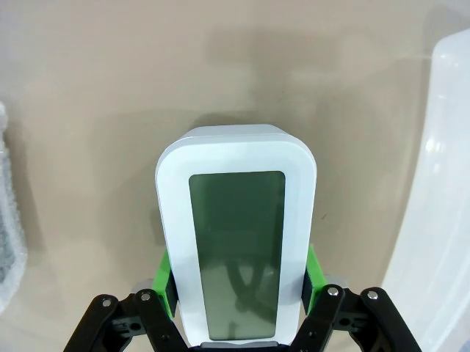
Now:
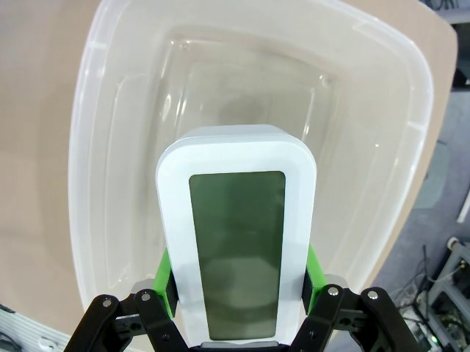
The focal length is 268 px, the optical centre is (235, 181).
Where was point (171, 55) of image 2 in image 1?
[430, 71]
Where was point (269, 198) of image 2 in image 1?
moved
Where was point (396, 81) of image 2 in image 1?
out of view
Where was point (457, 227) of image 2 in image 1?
out of view
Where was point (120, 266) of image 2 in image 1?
hidden
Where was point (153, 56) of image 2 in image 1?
[415, 71]
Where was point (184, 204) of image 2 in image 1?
moved
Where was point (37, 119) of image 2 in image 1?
hidden
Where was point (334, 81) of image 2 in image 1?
out of view
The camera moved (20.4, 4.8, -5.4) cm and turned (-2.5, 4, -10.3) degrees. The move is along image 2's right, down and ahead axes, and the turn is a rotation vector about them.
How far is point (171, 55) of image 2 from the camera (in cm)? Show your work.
In image 1: (430, 71)
Lens distortion: too large to triangulate
Depth ~ 21.1 cm
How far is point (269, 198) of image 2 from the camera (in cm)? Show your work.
In image 1: it moved, so can't triangulate
Depth ~ 10.3 cm
